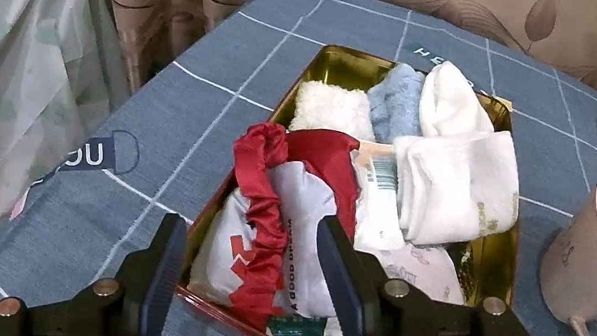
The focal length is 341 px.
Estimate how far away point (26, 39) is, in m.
0.501
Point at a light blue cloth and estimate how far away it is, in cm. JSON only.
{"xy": [395, 103], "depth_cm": 23.2}
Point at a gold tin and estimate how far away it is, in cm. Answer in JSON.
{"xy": [346, 66], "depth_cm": 28.7}
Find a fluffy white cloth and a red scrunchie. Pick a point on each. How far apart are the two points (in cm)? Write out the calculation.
Fluffy white cloth: at (332, 108), depth ≈ 23.3 cm
Red scrunchie: at (262, 192), depth ≈ 16.9 cm
Gap across the image ≈ 6.9 cm
Depth gap = 23.3 - 16.9 = 6.4 cm
Straight-line distance = √(gap across the image² + depth gap²) = √(6.9² + 6.4²) = 9.4 cm
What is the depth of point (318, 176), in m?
0.167
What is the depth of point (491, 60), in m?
0.359
